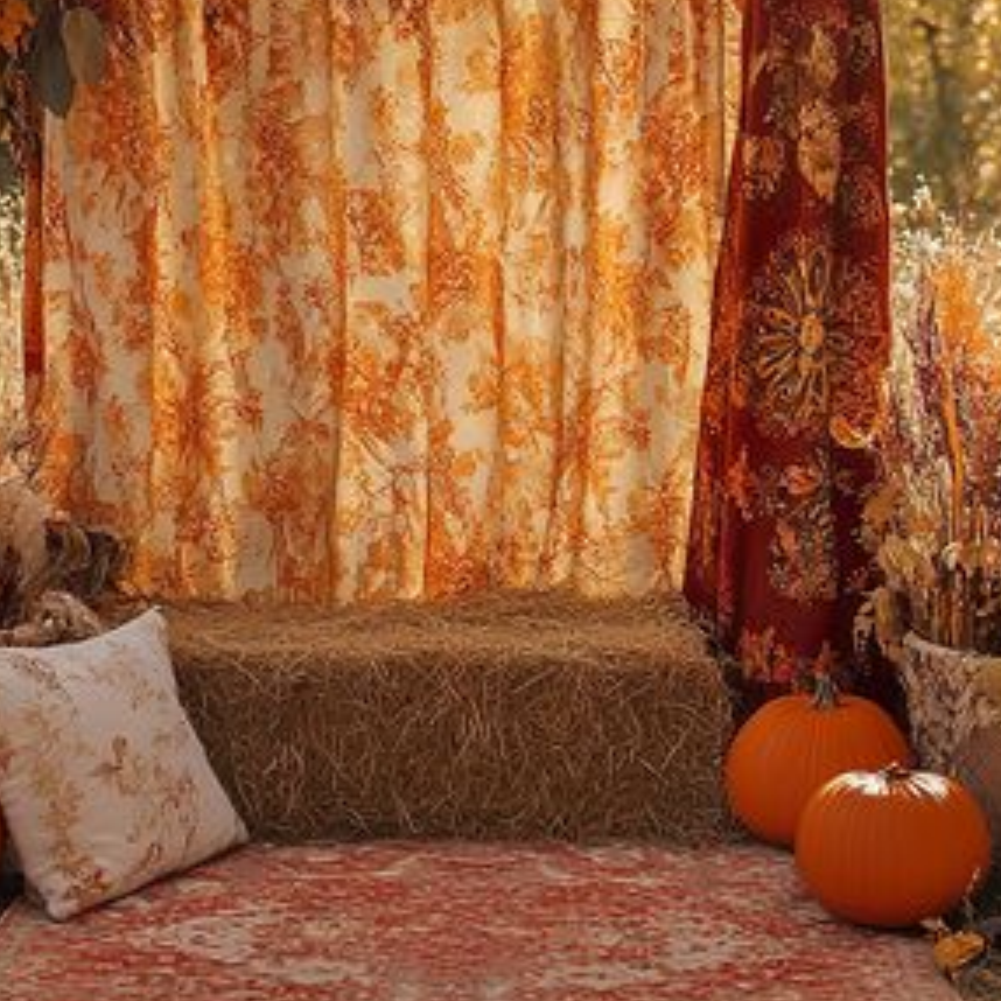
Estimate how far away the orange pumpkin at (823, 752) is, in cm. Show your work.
Edges: (734, 823), (890, 713)
Physical span ≈ 33.1 cm
Span in pixels = √((890 − 734)² + (823 − 713)²) = 191 px
Focal length ≈ 2880 px
Distance from the camera = focal length × physical span / span in pixels = 2880 × 33.1 / 191 = 499.1 cm
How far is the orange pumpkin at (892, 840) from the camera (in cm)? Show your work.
Edges: (794, 850), (991, 850)
Physical span ≈ 30.9 cm
Span in pixels = 991 − 794 = 197 px
Distance from the camera = focal length × physical span / span in pixels = 2880 × 30.9 / 197 = 451.7 cm
